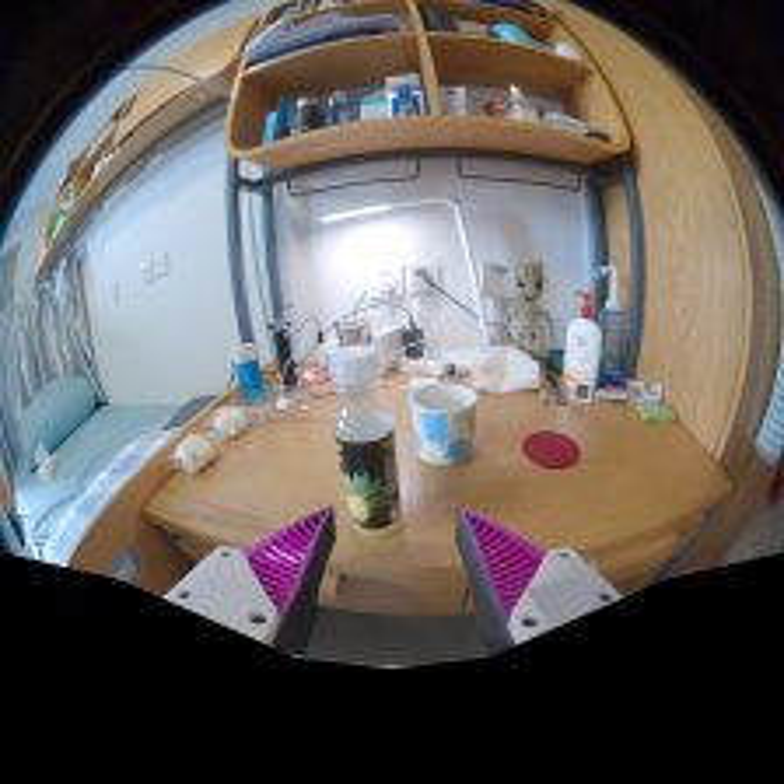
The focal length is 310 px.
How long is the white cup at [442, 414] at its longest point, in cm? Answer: 10.5 centimeters
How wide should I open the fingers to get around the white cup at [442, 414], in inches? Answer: 2.9 inches
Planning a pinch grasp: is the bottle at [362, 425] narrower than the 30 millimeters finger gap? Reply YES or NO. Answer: NO
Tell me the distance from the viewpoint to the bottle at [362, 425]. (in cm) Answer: 23.1 centimeters
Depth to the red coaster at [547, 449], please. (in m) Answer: 0.406 meters
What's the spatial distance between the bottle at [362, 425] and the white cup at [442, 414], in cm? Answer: 14.6 centimeters
